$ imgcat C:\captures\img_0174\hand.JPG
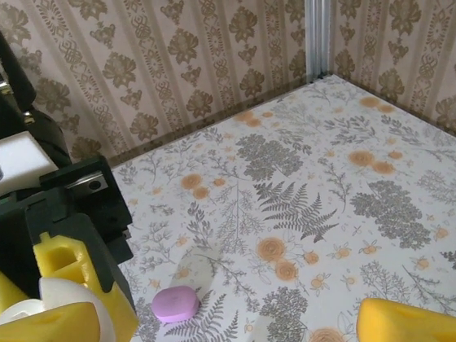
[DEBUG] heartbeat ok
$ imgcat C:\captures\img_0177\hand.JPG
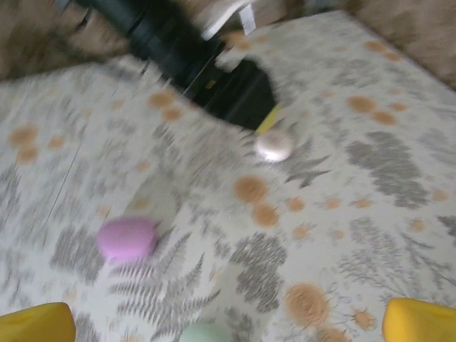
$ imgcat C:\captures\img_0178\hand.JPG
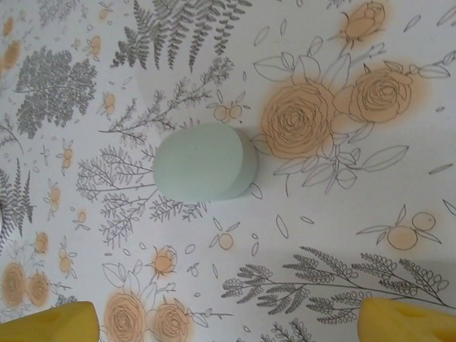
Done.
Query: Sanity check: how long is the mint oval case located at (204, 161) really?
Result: 2.4 inches
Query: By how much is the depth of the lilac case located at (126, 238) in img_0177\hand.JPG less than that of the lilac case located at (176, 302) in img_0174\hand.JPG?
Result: 3.2 inches
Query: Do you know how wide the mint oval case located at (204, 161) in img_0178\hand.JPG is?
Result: 1.6 inches
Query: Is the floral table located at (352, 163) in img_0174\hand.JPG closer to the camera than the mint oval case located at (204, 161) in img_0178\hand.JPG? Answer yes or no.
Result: no
